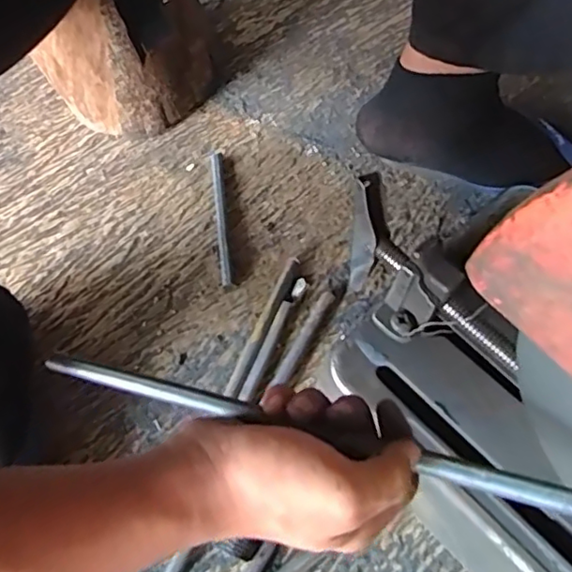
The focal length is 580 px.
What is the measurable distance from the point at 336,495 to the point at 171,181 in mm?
412

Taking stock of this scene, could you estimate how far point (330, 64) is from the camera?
661 mm

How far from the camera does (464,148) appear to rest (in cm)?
53.4

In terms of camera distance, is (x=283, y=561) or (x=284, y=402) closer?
(x=284, y=402)

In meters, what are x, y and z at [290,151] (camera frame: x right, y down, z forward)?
(0.003, -0.144, 0.605)

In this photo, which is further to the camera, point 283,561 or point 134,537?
point 283,561

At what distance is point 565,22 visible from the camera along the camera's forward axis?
15.56 inches

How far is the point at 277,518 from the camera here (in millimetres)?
250

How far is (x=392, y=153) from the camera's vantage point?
22.16 inches

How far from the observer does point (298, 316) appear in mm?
530

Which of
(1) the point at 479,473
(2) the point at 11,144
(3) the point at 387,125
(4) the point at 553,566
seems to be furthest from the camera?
(2) the point at 11,144

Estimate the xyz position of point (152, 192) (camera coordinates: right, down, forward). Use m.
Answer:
(-0.139, -0.097, 0.579)

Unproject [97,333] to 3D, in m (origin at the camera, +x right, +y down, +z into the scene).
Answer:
(-0.169, 0.041, 0.511)

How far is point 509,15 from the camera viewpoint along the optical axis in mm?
399

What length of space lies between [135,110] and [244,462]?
430mm

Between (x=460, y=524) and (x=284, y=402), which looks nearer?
(x=284, y=402)

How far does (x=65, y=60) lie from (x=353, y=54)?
1.103ft

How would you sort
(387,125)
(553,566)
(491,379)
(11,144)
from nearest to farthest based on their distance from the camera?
(553,566) → (491,379) → (387,125) → (11,144)

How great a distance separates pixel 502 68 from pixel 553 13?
0.189 ft

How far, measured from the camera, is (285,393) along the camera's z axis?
314mm

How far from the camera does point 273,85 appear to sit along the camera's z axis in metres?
0.64

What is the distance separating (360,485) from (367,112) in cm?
40.1

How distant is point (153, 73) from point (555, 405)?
0.44m
